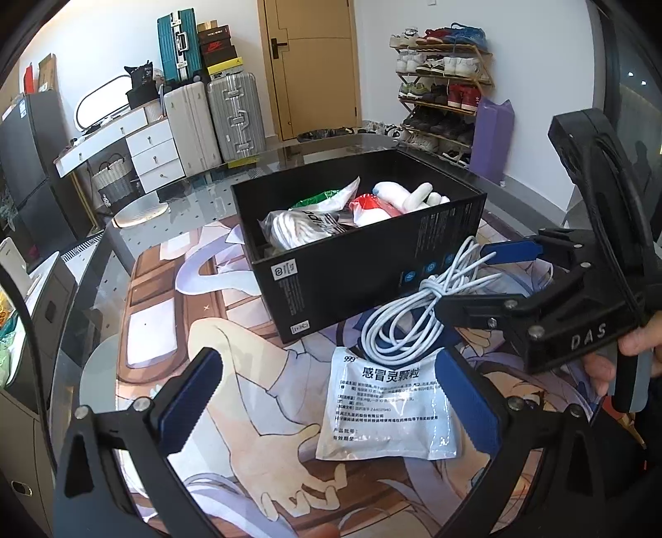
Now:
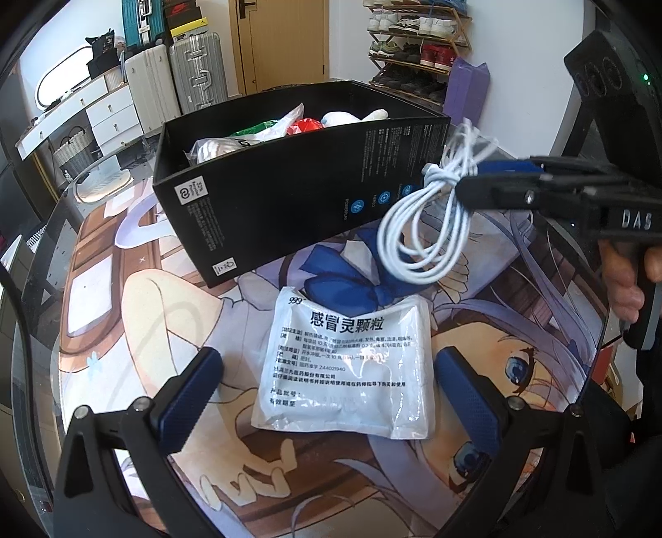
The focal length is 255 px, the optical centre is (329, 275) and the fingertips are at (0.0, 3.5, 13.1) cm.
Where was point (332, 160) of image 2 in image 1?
[394, 243]
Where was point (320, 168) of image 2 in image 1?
[384, 250]
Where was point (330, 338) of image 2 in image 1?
[378, 387]
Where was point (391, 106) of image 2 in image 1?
[434, 178]
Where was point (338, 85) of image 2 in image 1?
[384, 154]
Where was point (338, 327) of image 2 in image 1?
[385, 378]
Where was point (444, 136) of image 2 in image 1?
[481, 210]
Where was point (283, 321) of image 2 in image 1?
[341, 375]
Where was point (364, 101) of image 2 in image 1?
[407, 170]
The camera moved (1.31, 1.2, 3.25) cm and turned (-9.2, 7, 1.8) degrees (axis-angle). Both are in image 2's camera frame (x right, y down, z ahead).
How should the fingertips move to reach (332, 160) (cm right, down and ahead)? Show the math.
Match in image 1: (394, 243)
Lens distortion: too large to triangulate
Estimated depth ~ 11.5 cm
Right of the camera ~ 0.2 cm
Down from the camera ~ -5.6 cm
Offset = (right, down, depth) - fingertips = (0.2, -5.6, 11.5) - (0.0, 3.5, 13.1) = (0.2, -9.1, -1.6) cm
Between the fingers? no
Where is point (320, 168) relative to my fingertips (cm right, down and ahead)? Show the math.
Match in image 1: (384, 250)
Lens distortion: too large to triangulate
Estimated depth ~ 11.6 cm
Right of the camera ~ -0.5 cm
Down from the camera ~ -5.2 cm
Offset = (right, down, depth) - fingertips = (-0.5, -5.2, 11.6) - (0.0, 3.5, 13.1) = (-0.5, -8.7, -1.5) cm
Between the fingers? no
